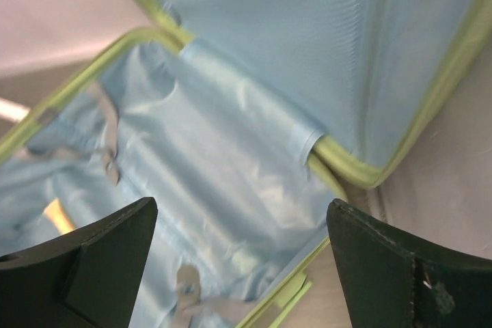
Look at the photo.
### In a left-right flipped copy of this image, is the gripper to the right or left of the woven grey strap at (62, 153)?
left

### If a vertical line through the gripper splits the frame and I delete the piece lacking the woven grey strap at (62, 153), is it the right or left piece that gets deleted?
right

